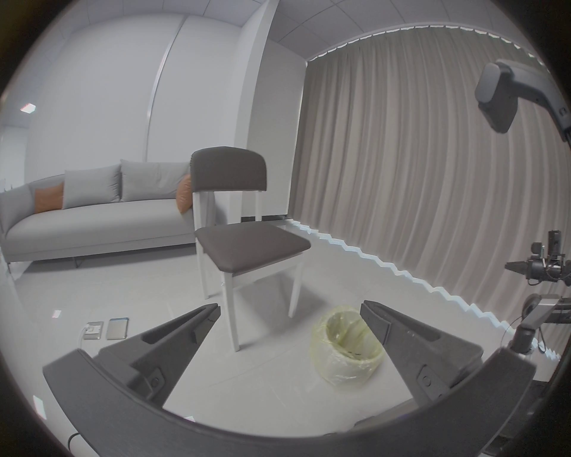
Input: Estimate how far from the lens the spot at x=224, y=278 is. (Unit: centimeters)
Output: 40.5cm
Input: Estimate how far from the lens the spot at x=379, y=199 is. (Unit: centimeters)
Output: 140.8cm
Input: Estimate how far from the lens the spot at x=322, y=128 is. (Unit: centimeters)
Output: 187.6cm
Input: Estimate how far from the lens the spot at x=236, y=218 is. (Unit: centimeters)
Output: 137.0cm
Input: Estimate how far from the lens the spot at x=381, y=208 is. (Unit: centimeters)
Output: 141.7cm
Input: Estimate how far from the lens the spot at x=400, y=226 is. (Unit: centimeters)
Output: 129.8cm
